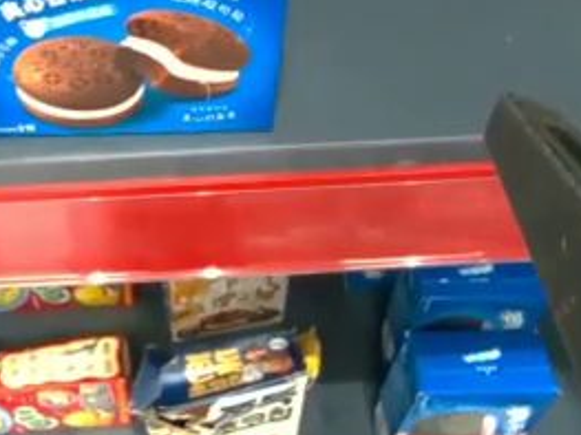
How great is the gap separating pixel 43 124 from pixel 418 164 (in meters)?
0.142

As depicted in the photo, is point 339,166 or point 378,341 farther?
point 378,341

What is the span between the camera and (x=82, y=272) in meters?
0.275

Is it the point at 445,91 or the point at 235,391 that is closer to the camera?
the point at 445,91

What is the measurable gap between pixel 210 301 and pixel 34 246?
0.382 meters

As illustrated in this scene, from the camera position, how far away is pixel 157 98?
260 millimetres

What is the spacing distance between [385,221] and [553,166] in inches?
6.78

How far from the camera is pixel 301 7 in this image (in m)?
0.324

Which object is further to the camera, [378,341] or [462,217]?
[378,341]

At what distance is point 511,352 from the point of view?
568 millimetres

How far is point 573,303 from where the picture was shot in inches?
4.33

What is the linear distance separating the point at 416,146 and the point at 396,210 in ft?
0.082

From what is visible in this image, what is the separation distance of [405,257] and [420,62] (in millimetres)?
80

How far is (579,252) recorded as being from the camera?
0.108 metres

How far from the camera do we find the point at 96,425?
0.621 metres

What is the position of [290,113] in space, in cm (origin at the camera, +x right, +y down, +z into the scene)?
(0.0, -4.0, 28.5)

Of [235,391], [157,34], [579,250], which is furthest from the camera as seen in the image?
[235,391]

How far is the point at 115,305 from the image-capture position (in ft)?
2.187

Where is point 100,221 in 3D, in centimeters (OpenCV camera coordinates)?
(-7.1, 0.2, 26.5)

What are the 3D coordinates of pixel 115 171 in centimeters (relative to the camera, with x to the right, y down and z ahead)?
(-6.5, -1.7, 26.4)

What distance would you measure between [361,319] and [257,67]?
0.484 metres

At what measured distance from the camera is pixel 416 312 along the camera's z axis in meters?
0.586

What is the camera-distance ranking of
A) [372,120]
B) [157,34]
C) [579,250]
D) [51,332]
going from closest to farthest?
1. [579,250]
2. [157,34]
3. [372,120]
4. [51,332]
